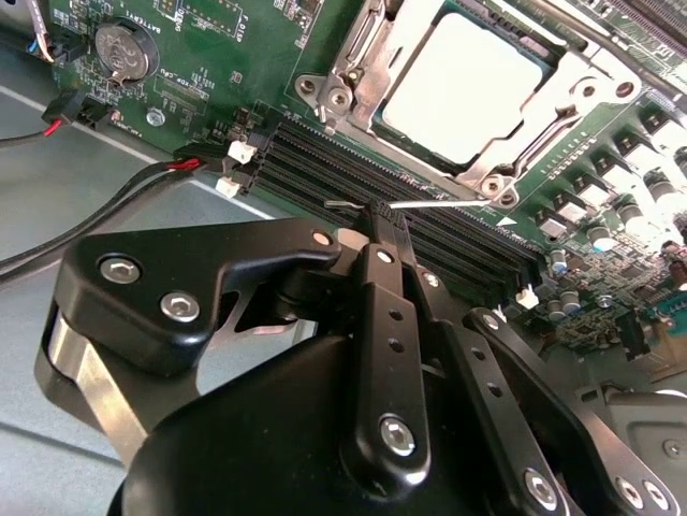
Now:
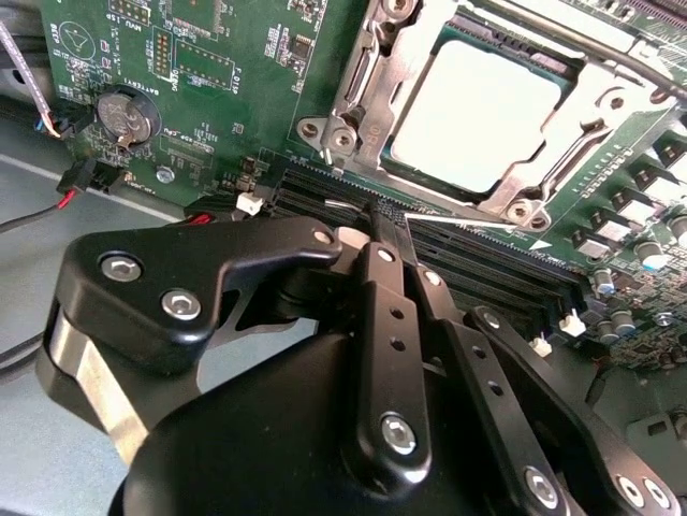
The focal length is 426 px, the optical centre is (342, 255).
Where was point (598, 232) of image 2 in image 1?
[559, 212]
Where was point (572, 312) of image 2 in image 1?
[528, 286]
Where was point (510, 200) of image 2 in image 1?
[485, 174]
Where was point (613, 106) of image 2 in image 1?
[585, 94]
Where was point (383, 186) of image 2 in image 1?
[370, 150]
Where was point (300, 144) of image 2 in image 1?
[295, 100]
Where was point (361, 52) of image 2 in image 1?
[367, 14]
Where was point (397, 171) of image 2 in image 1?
[385, 136]
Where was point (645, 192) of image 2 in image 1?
[603, 178]
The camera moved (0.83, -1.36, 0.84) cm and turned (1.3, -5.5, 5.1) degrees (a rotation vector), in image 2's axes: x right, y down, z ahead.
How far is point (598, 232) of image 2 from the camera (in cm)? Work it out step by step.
Match in image 1: (559, 212)
Lens distortion: small
Without the rotation = (559, 212) rotated by (-1.3, 5.5, -5.1) degrees = (608, 198)
Parallax in y = 198 - 232 = -34 px
Pixels from centre = 198 - 255 = -57 px
Depth = (focal length * move down - pixels from centre * move ahead) / parallax = (426 * (-1.36) - (-57) * 0.84) / (-34) = (-579.36 - (-47.88)) / (-34) = -531.48 / (-34) = 15.6 cm
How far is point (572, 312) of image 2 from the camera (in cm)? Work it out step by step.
Match in image 1: (528, 286)
Lens distortion: small
Without the rotation = (528, 286) rotated by (-1.3, 5.5, -5.1) degrees = (582, 278)
Parallax in y = 278 - 312 = -34 px
Pixels from centre = 278 - 255 = 23 px
Depth = (focal length * move down - pixels from centre * move ahead) / parallax = (426 * (-1.36) - 23 * 0.84) / (-34) = (-579.36 - 19.32) / (-34) = -598.68 / (-34) = 17.6 cm
